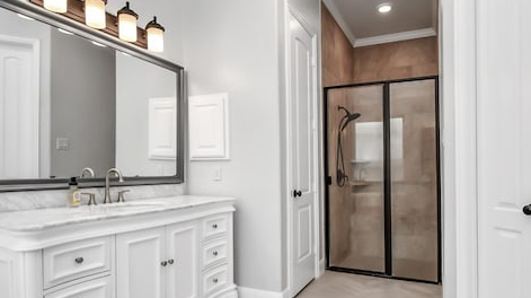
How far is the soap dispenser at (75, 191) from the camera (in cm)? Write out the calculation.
Edges: (73, 176), (74, 207)
Actual size ≈ 17.8 cm
Size in the image = sqrt((74 - 73)^2 + (207 - 176)^2) = 31 px
Focal length ≈ 340 px
Distance from the camera = focal length * actual size / size in the image = 340 * 17.8 / 31 = 195.2 cm
